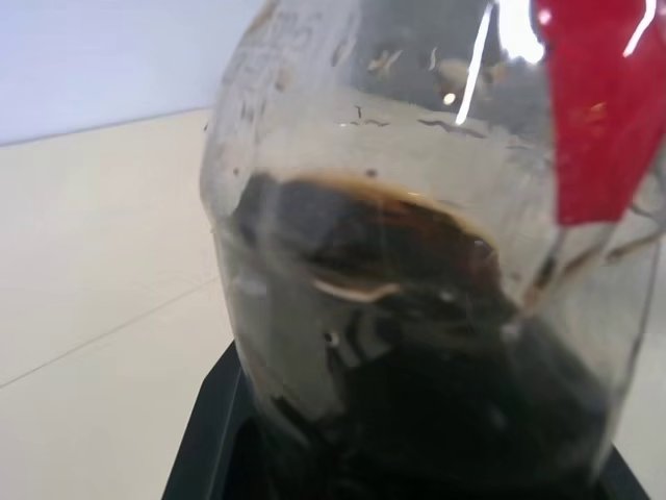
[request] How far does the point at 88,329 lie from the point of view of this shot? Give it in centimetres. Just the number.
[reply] 26.9
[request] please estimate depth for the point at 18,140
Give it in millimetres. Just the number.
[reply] 508
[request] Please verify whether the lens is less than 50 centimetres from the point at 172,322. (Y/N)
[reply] Y.
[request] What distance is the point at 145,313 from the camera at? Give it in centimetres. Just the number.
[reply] 28.2
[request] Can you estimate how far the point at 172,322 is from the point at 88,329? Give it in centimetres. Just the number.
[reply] 5.5
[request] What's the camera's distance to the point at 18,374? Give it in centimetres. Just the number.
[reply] 23.9
